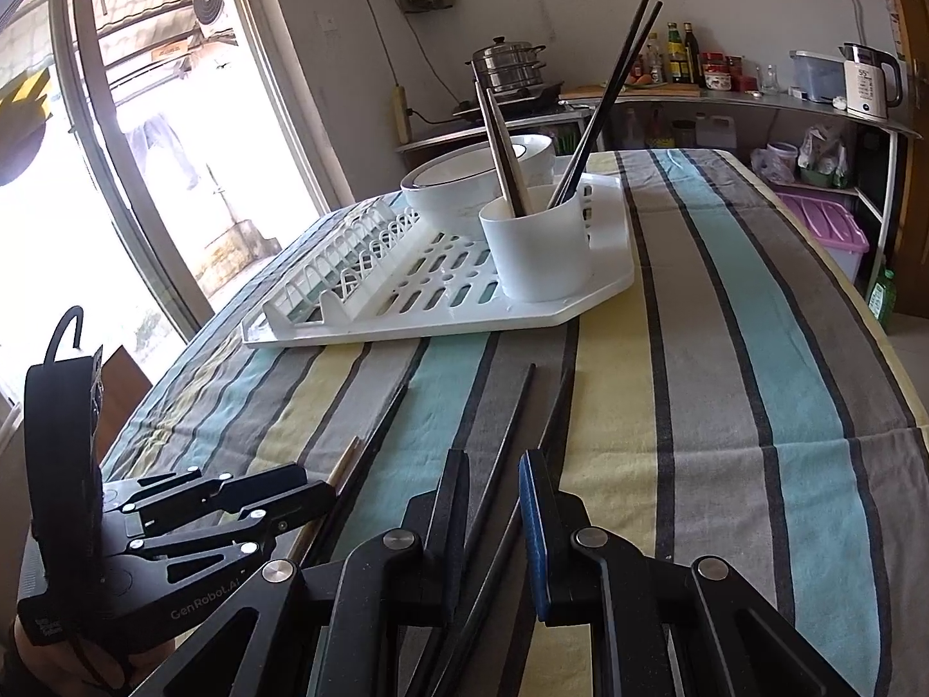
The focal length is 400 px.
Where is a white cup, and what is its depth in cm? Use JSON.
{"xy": [542, 251], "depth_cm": 23.6}
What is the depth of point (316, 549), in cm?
17.2
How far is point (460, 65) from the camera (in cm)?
138.3
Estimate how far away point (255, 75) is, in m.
0.91
